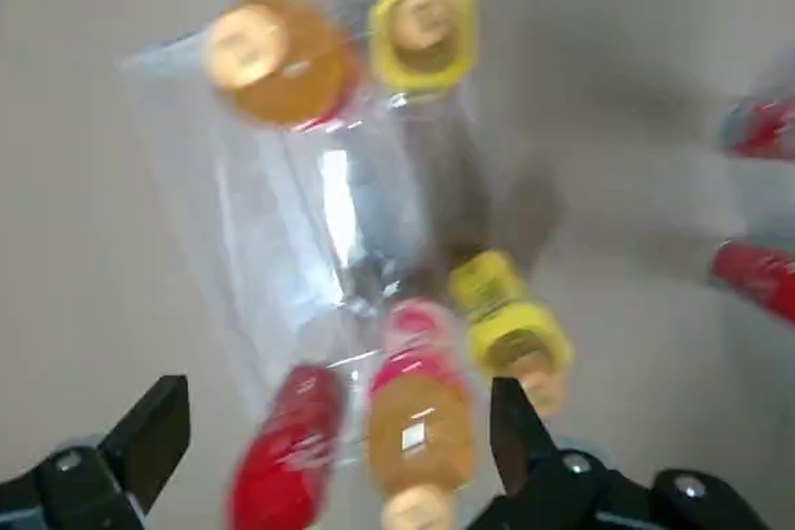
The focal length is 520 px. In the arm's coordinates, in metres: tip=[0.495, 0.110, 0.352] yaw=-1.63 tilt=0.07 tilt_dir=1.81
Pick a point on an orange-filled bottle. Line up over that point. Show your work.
Orange-filled bottle: pixel (420, 453)
Where the gripper would land: (391, 216)
Gap right in the picture: about 0.025 m
Gap up in the picture: about -0.088 m
Picture right, in the arm's axes = (cos(yaw), sin(yaw)) = (cos(-1.63), sin(-1.63)) = (-0.059, -0.998)
Picture up, in the arm's axes = (-sin(yaw), cos(yaw)) = (0.998, -0.059)
Move = gap right * picture right + gap up * picture up = 0.025 * (-0.059, -0.998) + (-0.088) * (0.998, -0.059) = (-0.089, -0.020) m
New position = tip + move = (0.495, 0.110) + (-0.089, -0.020) = (0.406, 0.090) m
Distance to move = sqrt((-0.089)^2 + (-0.020)^2) = 0.091 m
Lined up before moving (within 0.02 m)? 0.091 >= 0.02, so no
